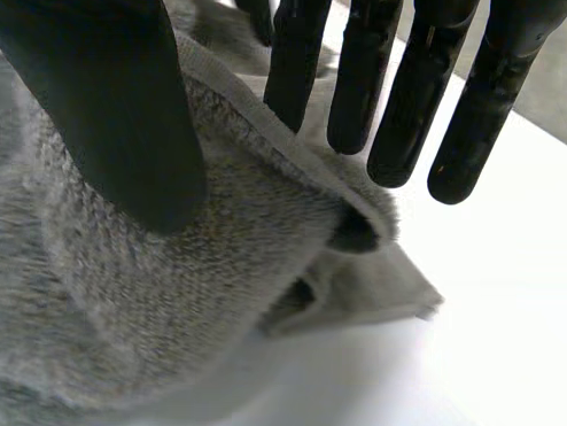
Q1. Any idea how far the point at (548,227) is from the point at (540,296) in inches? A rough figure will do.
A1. Approximately 4 inches.

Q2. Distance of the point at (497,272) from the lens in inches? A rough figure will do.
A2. Around 16 inches.

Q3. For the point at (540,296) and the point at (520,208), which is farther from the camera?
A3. The point at (520,208) is deeper.

